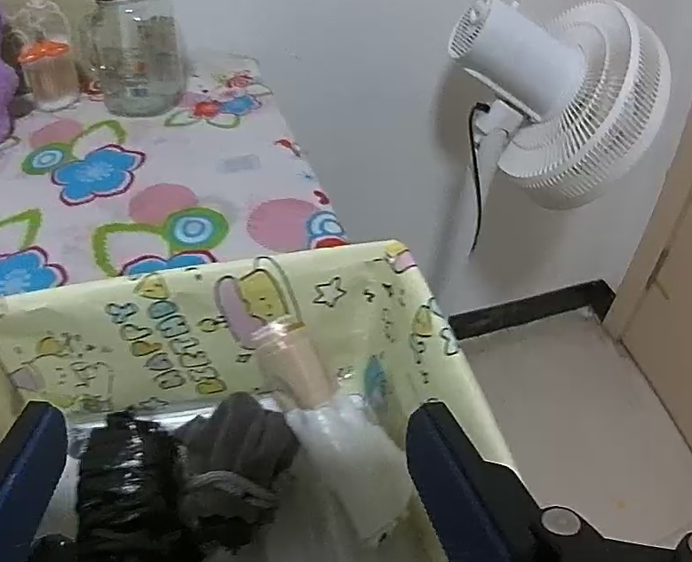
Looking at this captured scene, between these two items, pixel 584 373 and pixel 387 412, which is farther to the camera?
pixel 584 373

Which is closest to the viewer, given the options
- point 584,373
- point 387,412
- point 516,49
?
point 387,412

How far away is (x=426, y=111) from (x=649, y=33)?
36.1 centimetres

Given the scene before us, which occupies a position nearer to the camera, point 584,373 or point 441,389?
point 441,389

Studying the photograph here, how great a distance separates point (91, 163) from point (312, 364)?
1.124 feet

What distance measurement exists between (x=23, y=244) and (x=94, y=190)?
0.263ft

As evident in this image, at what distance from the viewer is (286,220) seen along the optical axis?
1.298 ft

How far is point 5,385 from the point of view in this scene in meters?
0.20

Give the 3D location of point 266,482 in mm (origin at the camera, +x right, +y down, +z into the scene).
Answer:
(-29, 80, 206)

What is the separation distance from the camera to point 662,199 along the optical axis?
3.479 feet

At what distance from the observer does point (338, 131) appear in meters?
0.77

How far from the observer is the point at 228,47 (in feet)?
2.06

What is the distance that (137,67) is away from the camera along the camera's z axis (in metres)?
0.47

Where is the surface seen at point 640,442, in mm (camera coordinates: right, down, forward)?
(696, 364, 1095)

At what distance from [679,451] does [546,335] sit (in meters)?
0.46

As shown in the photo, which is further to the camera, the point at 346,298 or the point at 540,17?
the point at 540,17

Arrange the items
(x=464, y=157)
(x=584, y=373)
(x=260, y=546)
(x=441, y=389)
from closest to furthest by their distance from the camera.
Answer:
(x=441, y=389), (x=260, y=546), (x=464, y=157), (x=584, y=373)

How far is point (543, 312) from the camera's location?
4.322ft

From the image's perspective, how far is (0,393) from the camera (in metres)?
0.20

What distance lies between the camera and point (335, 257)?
8.82 inches

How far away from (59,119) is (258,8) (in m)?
0.28

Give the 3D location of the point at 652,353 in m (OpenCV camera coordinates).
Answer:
(0.762, 0.177, 1.187)

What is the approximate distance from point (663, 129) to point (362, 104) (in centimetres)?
68.2
